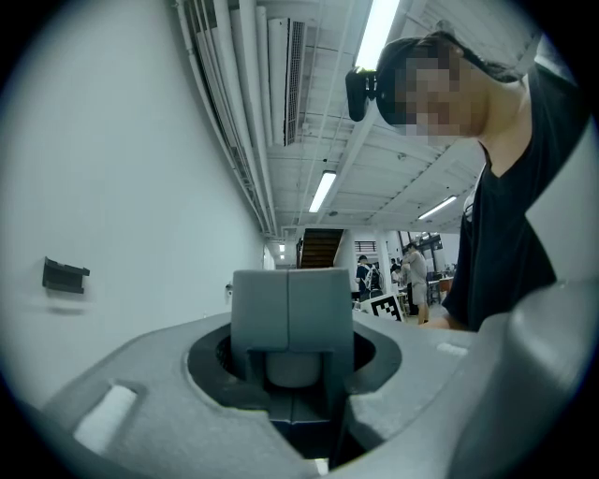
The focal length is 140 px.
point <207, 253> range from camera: 128 cm.
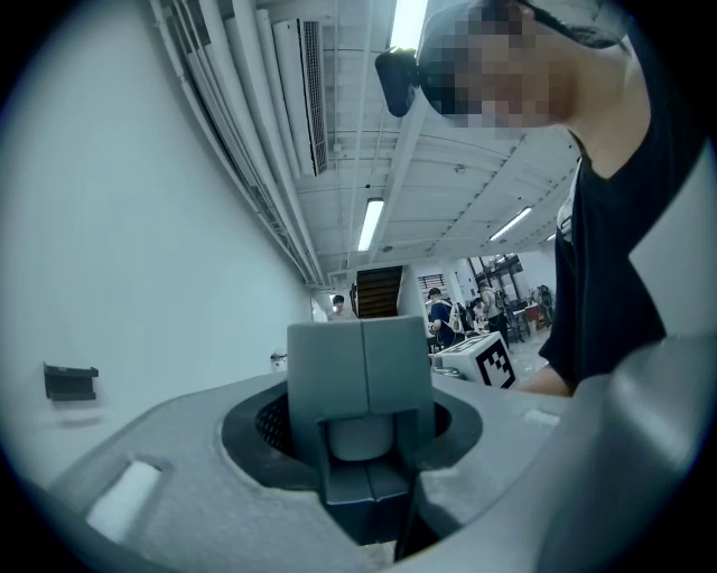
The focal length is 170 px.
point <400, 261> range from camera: 393 cm.
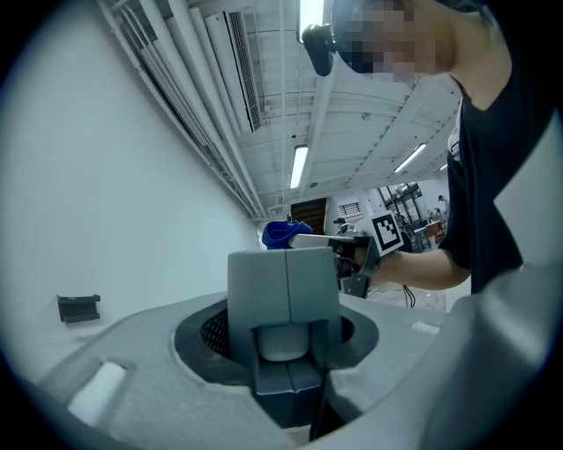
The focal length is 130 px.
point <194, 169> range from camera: 137 cm.
